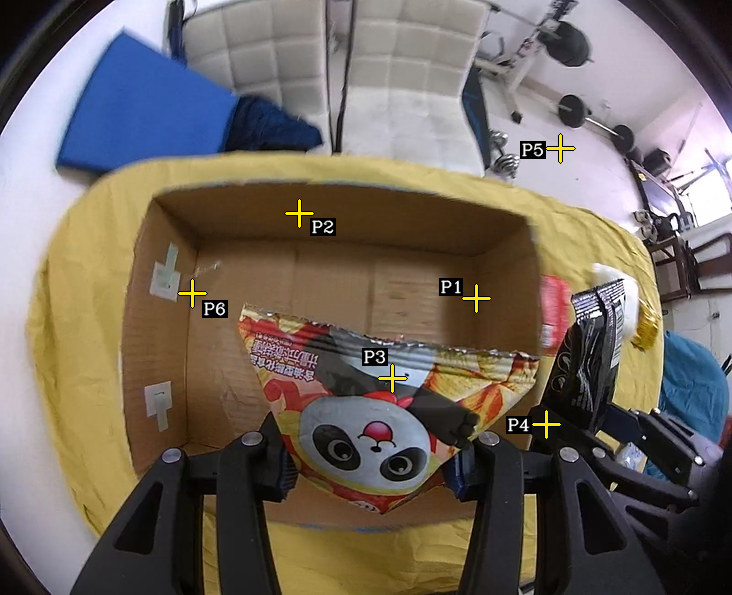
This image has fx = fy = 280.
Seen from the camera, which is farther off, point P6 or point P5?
Point P5.
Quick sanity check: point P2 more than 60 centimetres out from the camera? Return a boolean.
False
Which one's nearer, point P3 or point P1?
Point P3.
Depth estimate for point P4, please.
11.3 centimetres.
